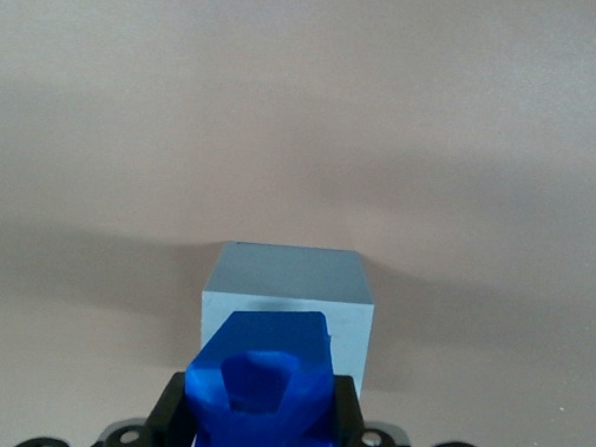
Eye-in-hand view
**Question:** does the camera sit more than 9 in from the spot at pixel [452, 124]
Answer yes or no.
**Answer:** Yes.

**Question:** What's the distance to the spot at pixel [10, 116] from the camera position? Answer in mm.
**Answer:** Approximately 279 mm.

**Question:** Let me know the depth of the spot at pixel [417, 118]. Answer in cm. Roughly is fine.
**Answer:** Approximately 28 cm.

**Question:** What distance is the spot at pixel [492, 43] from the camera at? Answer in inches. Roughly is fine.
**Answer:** Approximately 11 in.

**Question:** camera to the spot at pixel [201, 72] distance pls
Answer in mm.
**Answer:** Approximately 273 mm.

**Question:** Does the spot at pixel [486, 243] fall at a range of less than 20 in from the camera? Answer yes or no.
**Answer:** Yes.

